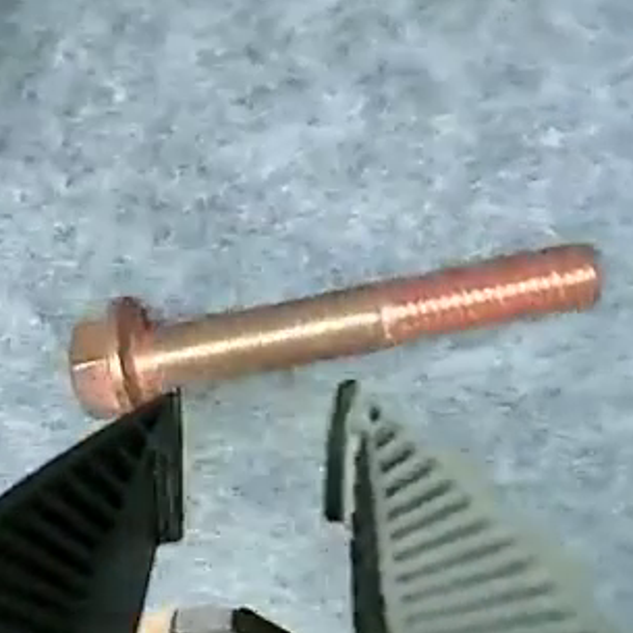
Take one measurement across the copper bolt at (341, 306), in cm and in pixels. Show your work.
Actual size ≈ 7.7 cm
Endpoints: (71, 368), (591, 249)
Size in the image = √((591 − 71)² + (368 − 249)²) = 533 px
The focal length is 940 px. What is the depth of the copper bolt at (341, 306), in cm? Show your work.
Distance from the camera = focal length × actual size / size in the image = 940 × 7.7 / 533 = 13.6 cm
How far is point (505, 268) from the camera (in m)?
0.13
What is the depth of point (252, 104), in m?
0.12
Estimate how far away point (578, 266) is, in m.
0.13
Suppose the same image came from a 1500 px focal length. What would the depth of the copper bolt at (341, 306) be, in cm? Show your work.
Distance from the camera = focal length × actual size / size in the image = 1500 × 7.7 / 533 = 21.7 cm
